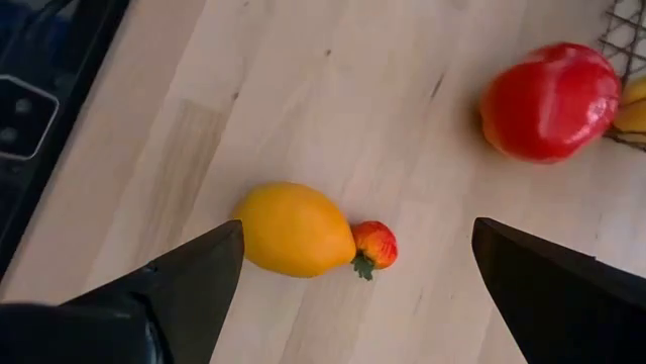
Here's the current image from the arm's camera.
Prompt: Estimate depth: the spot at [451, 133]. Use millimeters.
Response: 255

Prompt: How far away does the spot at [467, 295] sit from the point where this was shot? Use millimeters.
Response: 249

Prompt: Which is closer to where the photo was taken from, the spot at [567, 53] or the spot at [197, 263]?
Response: spot at [197, 263]

